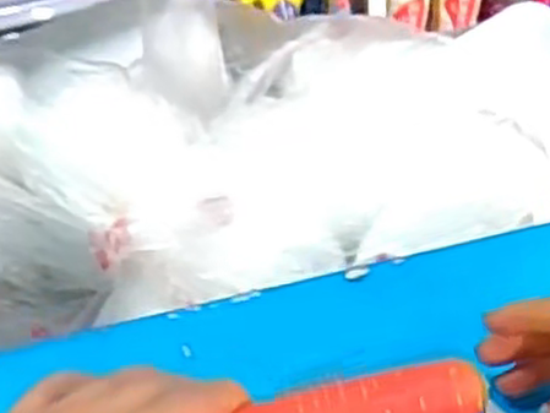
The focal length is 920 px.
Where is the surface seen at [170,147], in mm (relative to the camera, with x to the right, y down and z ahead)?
(-68, -39, 604)

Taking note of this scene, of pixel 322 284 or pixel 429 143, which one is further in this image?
pixel 429 143

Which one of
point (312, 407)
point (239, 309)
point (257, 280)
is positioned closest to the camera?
point (312, 407)

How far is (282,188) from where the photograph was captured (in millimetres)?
619

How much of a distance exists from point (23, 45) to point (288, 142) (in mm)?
212

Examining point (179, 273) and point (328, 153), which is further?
point (328, 153)

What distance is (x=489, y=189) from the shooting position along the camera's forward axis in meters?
0.616

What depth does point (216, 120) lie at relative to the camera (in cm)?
61.7

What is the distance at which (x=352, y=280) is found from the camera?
48.0 centimetres

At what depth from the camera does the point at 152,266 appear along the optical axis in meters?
0.580

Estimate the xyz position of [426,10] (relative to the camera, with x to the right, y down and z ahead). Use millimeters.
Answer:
(268, -346, 1625)

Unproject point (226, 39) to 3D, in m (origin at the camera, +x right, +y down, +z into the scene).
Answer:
(-0.040, -0.135, 0.749)

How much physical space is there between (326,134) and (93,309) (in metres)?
0.198

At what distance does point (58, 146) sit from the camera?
1.948 ft

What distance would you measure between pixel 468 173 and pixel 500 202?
0.031m

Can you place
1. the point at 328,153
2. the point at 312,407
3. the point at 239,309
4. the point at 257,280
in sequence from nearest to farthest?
the point at 312,407 < the point at 239,309 < the point at 257,280 < the point at 328,153

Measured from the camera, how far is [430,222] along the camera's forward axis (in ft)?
2.008

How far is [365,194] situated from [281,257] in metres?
0.081

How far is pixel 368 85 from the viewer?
0.689 m

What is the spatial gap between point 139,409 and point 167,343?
123mm

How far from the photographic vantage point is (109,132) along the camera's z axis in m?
0.600

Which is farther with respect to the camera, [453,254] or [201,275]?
[201,275]

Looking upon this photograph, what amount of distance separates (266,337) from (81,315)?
0.190 m
